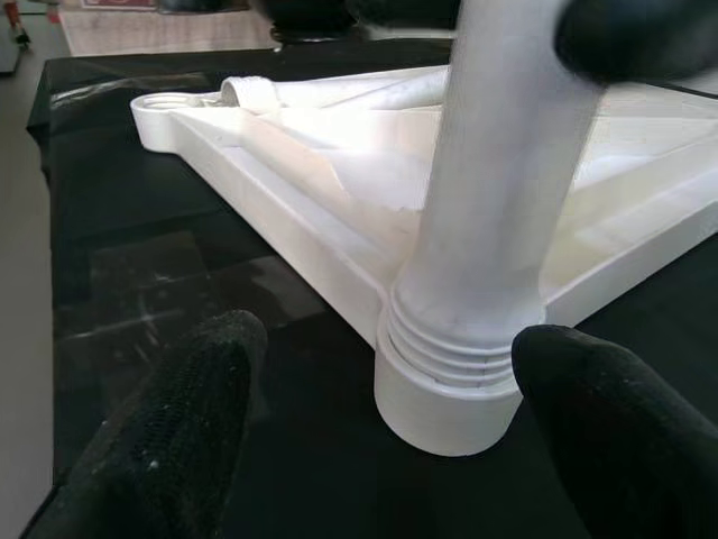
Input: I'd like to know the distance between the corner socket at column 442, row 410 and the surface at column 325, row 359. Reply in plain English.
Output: The segment joining the corner socket at column 442, row 410 and the surface at column 325, row 359 has a length of 60 mm.
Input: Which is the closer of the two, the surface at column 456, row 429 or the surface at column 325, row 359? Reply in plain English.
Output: Between the surface at column 456, row 429 and the surface at column 325, row 359, the lens is nearest to the surface at column 456, row 429.
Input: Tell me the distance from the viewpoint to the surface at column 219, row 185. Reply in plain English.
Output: Judging by eye, the surface at column 219, row 185 is 286 mm from the camera.
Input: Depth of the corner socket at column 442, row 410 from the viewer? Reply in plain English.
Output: The corner socket at column 442, row 410 sits 134 mm from the camera.
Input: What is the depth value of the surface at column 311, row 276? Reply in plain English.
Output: The depth at the surface at column 311, row 276 is 213 mm.
